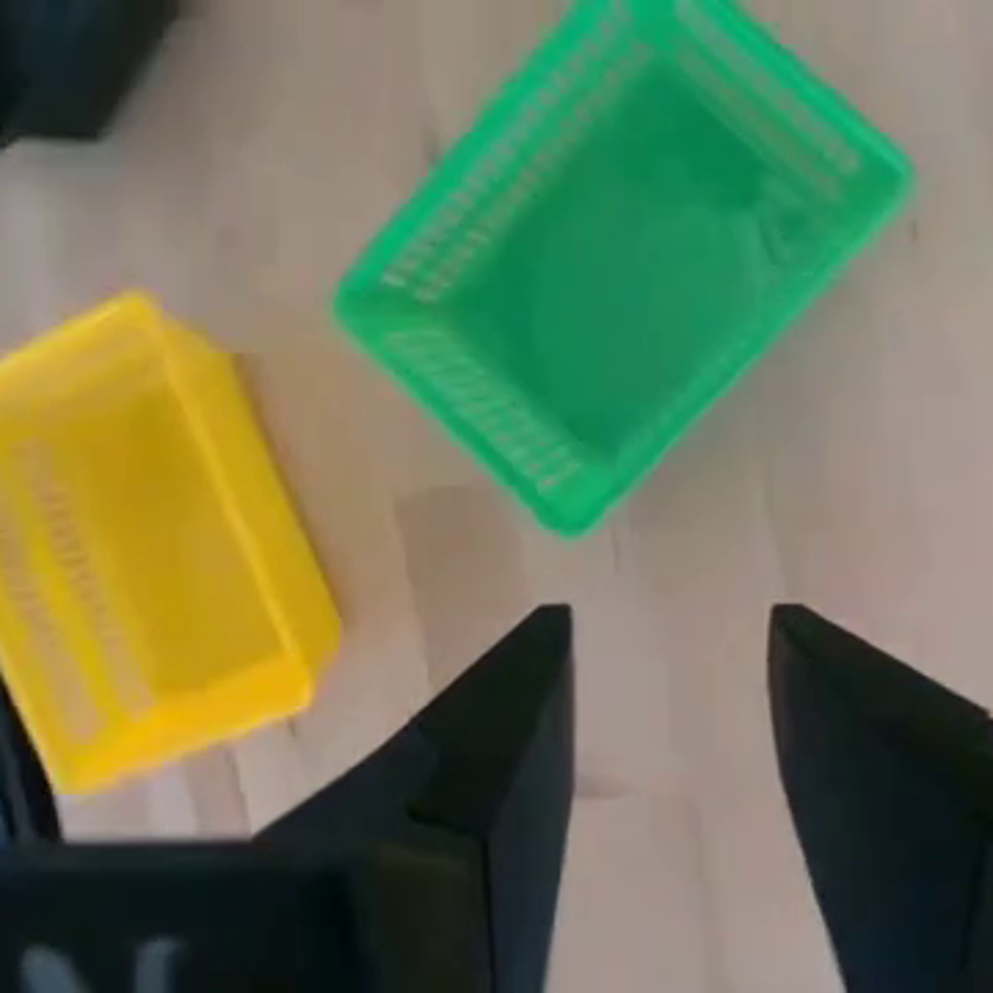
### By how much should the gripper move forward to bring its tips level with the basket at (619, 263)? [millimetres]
Something like 242 millimetres.

